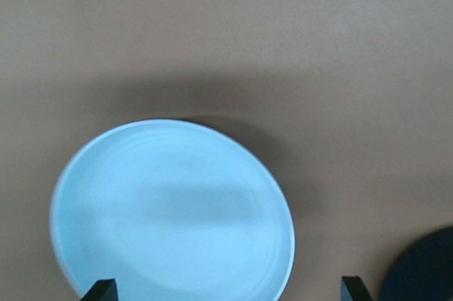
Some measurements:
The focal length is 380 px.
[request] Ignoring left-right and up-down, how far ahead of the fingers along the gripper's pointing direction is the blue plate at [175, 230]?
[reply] 16 cm
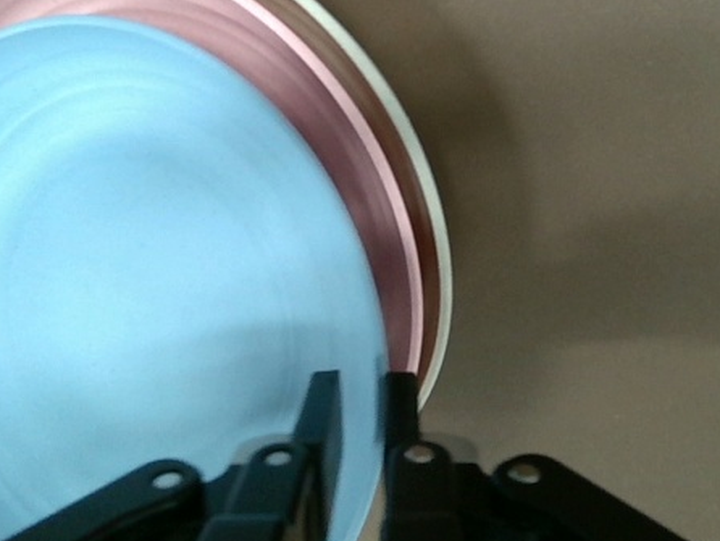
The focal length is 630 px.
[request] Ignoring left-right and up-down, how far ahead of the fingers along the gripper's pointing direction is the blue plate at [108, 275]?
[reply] 3 cm
